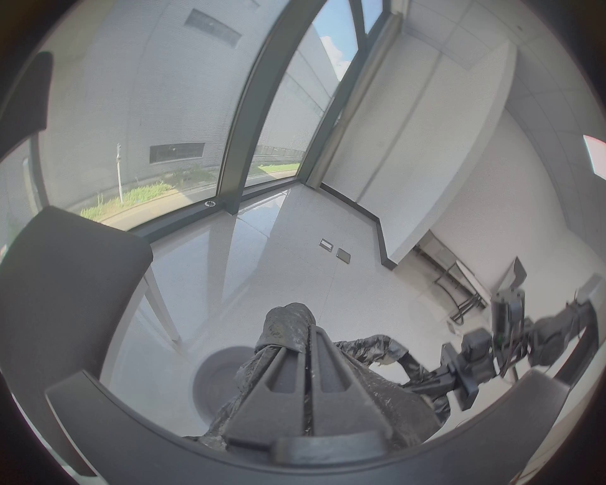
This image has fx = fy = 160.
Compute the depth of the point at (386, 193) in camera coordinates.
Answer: 2.176 metres
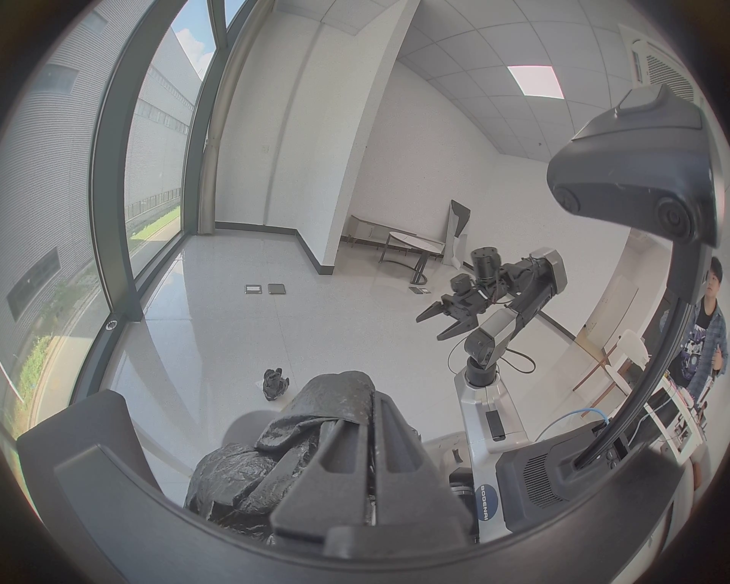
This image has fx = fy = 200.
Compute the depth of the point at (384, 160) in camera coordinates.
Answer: 2.531 metres
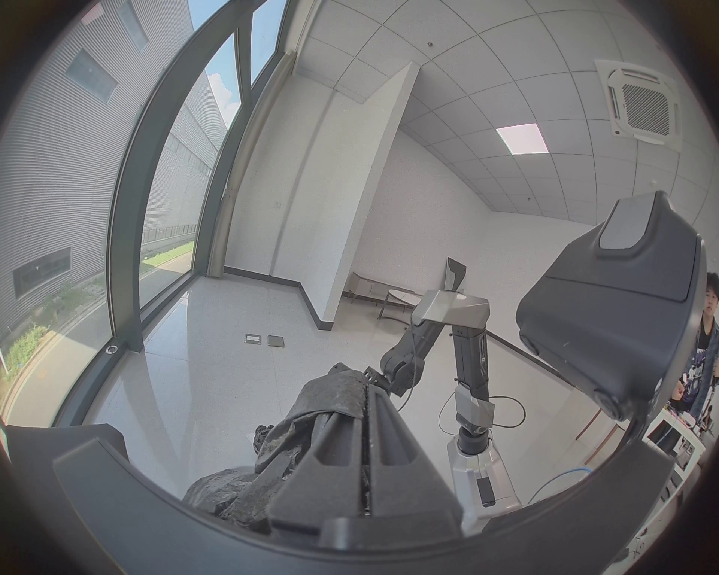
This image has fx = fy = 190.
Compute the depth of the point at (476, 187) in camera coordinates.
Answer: 3.458 metres
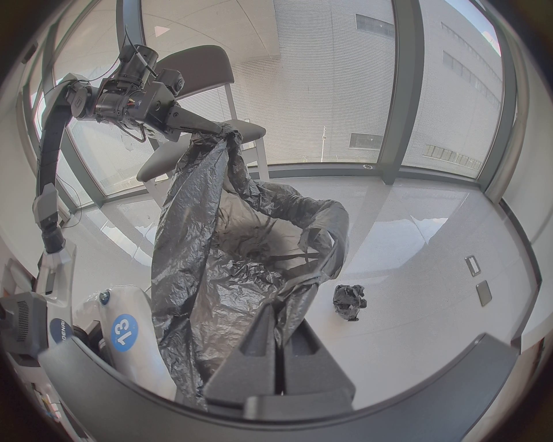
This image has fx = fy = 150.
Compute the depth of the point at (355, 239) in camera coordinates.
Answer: 0.604 metres
